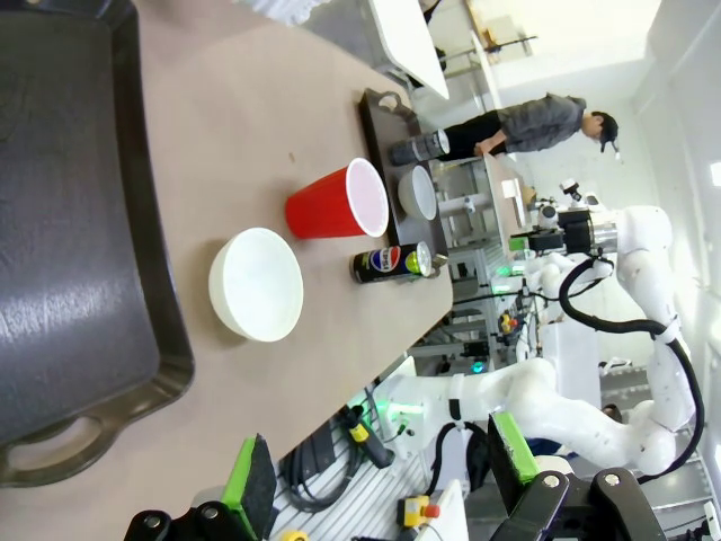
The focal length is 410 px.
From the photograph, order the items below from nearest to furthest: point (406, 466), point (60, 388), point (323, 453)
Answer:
point (60, 388), point (323, 453), point (406, 466)

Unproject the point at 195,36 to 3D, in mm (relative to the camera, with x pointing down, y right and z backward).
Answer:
(-283, -194, -396)

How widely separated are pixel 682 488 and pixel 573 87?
3.791 metres

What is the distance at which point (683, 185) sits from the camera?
2.867m

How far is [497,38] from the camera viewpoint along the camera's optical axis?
3215mm

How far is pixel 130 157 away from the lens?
0.307 m

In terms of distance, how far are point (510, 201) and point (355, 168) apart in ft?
7.564

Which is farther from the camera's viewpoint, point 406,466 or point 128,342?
point 406,466

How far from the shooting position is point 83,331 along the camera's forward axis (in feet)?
0.864

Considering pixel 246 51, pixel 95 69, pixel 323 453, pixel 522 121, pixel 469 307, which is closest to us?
pixel 95 69

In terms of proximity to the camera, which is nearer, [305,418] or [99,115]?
[99,115]

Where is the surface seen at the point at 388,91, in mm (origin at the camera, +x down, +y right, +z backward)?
(-408, 62, -840)

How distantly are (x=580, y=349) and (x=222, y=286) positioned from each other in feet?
10.693

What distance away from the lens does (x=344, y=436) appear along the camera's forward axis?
31.41 inches

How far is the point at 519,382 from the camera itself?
32.10 inches

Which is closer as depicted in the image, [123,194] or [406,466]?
[123,194]

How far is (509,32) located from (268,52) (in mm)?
3604

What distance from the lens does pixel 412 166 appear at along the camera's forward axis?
0.857 meters

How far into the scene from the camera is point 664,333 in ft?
1.988

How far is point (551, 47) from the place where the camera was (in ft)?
9.857

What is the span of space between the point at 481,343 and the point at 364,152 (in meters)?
2.368

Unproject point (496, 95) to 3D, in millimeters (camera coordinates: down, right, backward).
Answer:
(-1594, 1195, -3217)

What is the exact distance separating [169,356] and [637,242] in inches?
30.79
